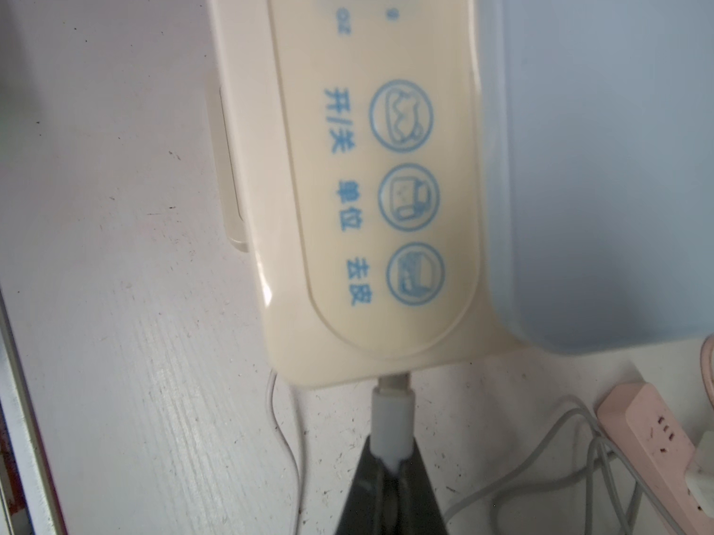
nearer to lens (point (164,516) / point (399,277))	Point (399,277)
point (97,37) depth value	27.1 cm
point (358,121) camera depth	6.2 cm
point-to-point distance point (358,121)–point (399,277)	2.9 cm
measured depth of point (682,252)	6.0 cm
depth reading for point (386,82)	6.1 cm
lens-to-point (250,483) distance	20.6 cm
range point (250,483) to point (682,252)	23.7 cm
